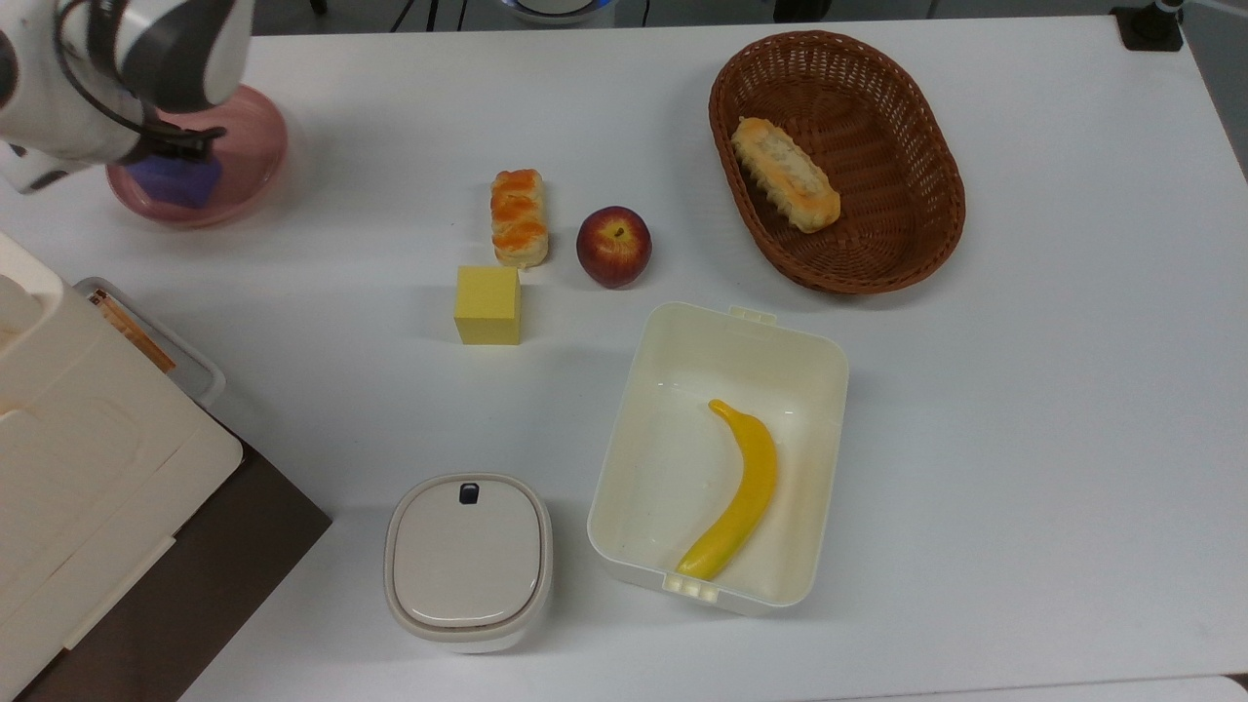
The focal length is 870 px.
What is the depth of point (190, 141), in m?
0.855
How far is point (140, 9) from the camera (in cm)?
63.2
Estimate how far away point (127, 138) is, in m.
0.759
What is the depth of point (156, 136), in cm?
82.1
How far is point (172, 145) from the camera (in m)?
0.852
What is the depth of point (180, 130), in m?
0.888
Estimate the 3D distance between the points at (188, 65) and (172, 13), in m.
0.037
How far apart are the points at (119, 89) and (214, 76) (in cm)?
13.8
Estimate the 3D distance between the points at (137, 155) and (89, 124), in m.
0.120
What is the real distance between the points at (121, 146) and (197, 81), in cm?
15.7
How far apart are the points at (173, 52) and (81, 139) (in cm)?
13.8
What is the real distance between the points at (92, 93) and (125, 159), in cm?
13.0
